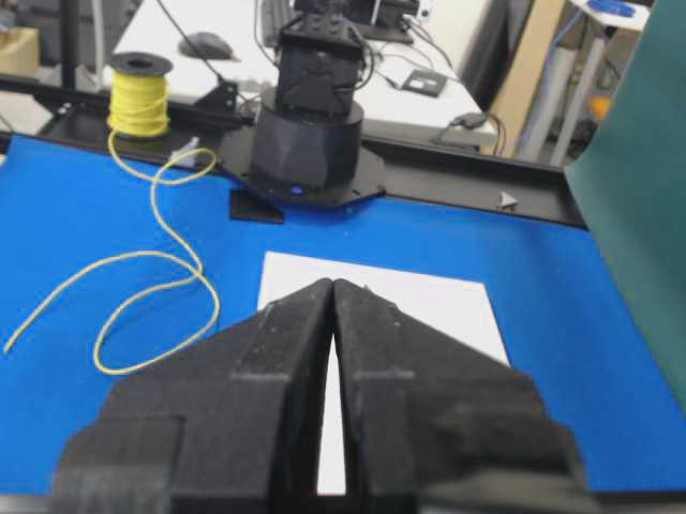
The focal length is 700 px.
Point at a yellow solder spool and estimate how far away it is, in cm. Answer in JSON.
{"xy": [142, 94], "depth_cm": 78.8}
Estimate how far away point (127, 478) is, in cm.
6.6
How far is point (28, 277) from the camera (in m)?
0.566
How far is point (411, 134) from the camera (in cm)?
108.0
